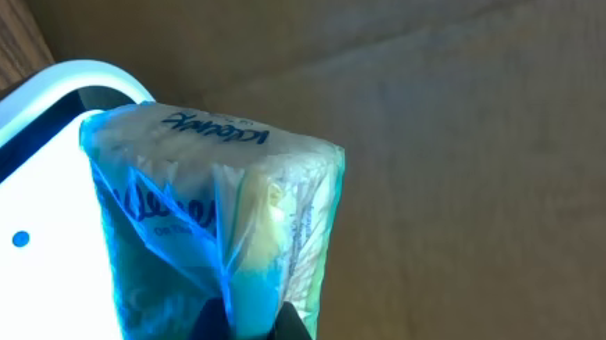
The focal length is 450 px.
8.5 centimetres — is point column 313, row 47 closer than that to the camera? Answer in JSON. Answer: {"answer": false}
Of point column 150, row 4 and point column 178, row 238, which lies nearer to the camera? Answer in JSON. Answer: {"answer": "point column 178, row 238"}
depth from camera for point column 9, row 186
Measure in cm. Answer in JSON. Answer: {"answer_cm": 10.0}
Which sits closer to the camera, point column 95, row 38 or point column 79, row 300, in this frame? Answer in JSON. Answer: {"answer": "point column 79, row 300"}
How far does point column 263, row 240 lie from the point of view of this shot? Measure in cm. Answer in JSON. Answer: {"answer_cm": 8.0}
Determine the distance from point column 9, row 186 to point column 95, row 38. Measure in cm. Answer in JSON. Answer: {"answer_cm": 12.0}
